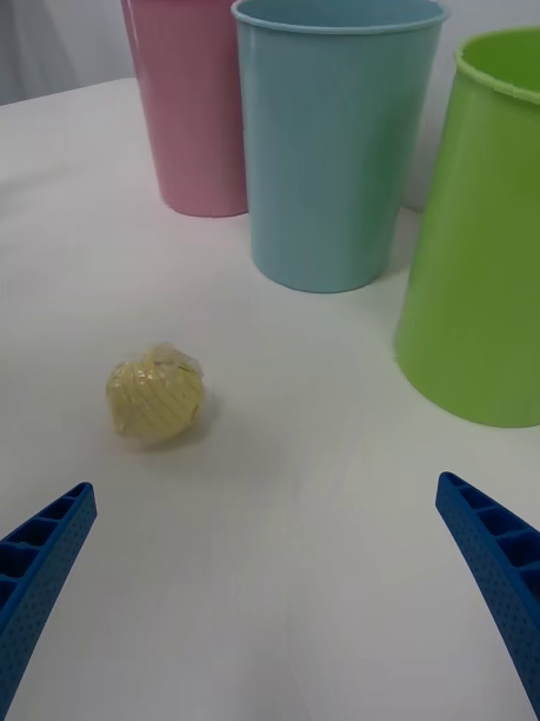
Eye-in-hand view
The trash at (157, 396) is at a depth of 31 centimetres.
The distance separating pixel (88, 239) and the trash at (157, 396) is roughly 30 centimetres.
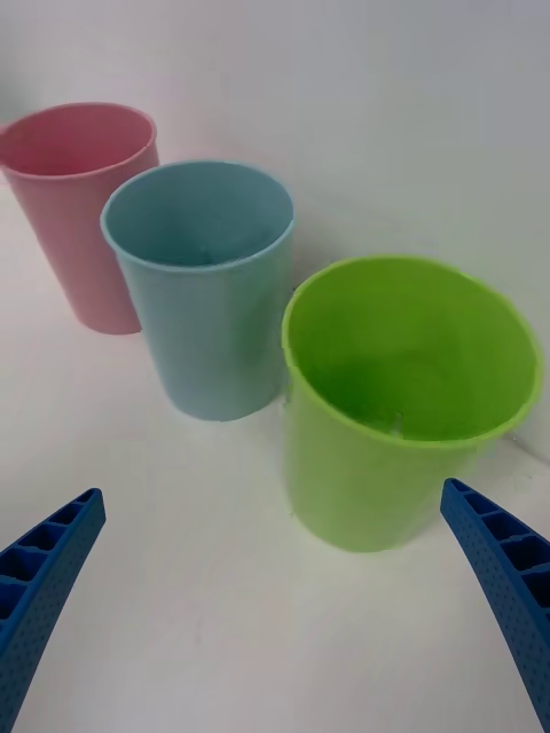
The green bin at (401, 389) is at a depth of 45 centimetres.
The distance separating the green bin at (401, 389) and pixel (364, 498) is roughly 16 centimetres.
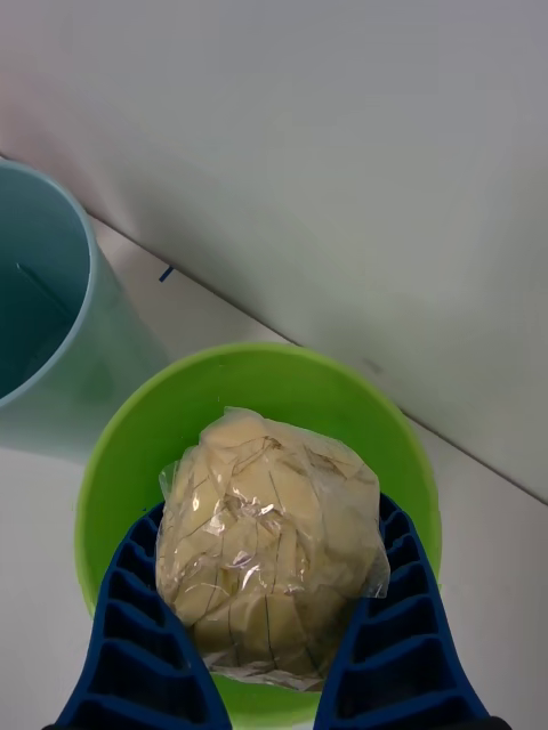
Pixel (88, 538) is at a depth of 21 centimetres.
The distance separating the blue bin at (79, 342) and pixel (129, 443) is roughly 6 centimetres.
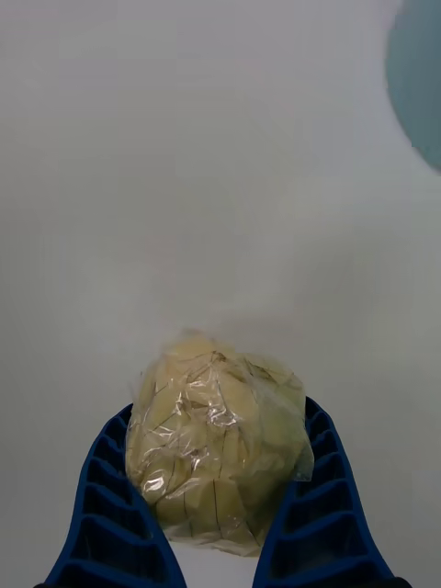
Pixel (210, 22) is at a depth of 19 centimetres.
The distance separating the trash at (215, 450) and pixel (300, 52) is roughly 21 centimetres.
